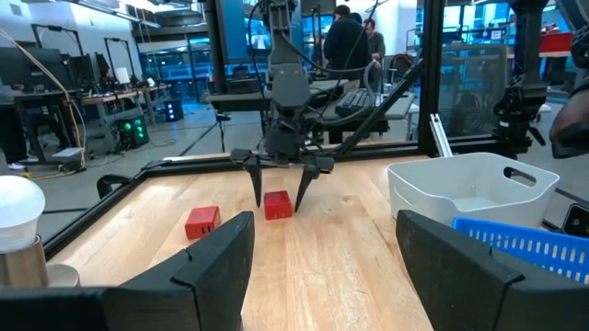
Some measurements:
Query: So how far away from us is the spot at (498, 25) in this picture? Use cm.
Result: The depth is 409.8 cm.
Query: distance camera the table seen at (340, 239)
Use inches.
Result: The camera is 17.2 in from the table seen at (340, 239).
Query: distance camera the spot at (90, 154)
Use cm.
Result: Roughly 439.9 cm.
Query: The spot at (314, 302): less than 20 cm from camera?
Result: Nope.
